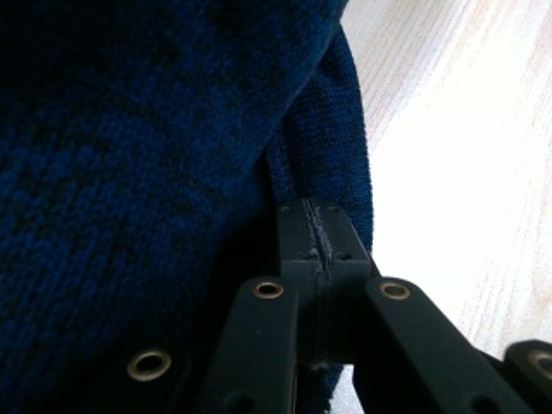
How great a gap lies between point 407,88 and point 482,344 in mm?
91

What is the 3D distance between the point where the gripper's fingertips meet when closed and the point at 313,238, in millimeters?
33

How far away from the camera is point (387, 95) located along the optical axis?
0.441 feet

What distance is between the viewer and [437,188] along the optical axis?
0.427 ft

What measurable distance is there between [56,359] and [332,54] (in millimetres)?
93

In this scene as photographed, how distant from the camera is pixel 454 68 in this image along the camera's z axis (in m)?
0.141

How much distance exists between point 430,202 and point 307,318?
0.075 metres

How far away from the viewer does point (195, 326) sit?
9.0 cm

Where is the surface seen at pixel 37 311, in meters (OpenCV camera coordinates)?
(-0.039, 0.017, 0.060)

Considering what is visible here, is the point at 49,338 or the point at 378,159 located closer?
the point at 49,338

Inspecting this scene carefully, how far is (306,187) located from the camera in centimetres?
9.9

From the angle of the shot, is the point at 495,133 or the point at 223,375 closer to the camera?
the point at 223,375

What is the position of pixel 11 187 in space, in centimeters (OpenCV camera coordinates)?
(-4.3, -0.3, 6.0)

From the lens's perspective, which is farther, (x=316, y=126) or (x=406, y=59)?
(x=406, y=59)

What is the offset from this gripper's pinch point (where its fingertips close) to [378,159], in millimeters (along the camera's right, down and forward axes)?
(26, -24, 15)

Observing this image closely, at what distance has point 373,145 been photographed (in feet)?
0.424

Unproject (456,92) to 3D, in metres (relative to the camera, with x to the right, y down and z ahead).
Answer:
(0.067, -0.043, 0.139)

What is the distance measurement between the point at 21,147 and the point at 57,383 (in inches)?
1.59

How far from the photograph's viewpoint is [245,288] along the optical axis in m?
0.069

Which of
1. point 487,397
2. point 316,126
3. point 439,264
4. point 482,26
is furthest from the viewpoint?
point 482,26

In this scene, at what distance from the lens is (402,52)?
139mm

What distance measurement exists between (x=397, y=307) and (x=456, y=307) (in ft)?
0.239

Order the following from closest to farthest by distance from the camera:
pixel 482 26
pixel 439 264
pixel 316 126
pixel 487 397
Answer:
pixel 487 397 < pixel 316 126 < pixel 439 264 < pixel 482 26

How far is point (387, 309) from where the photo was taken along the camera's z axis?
6.3cm

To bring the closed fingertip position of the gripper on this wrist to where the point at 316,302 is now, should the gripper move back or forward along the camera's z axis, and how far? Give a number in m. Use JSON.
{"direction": "back", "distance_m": 0.039}

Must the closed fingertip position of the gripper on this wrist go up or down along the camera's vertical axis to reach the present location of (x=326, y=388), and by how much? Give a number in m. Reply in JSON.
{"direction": "down", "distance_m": 0.036}

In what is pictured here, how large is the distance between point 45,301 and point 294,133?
67 millimetres
